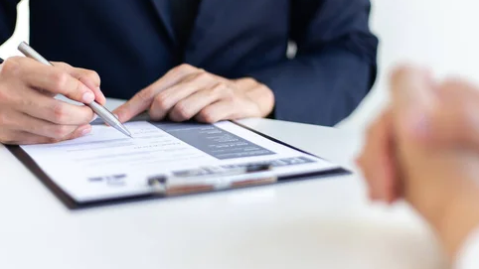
- Along whichever side is longest, how long is the clipboard clip @ (212, 180)?
- 9.0 cm
- What's the spatial distance between the black clipboard @ (152, 196) and the silver pen @ (91, 105)?
- 18.3 cm
- Is the silver pen @ (91, 105) nearer to the camera than the clipboard clip @ (212, 180), or the other way round?
- the clipboard clip
- Guess how far the black clipboard @ (152, 196) is from the lens.
- 69.0 cm
- In this picture, how far from the camera is the white paper form @ (158, 155)?
- 78.8 cm
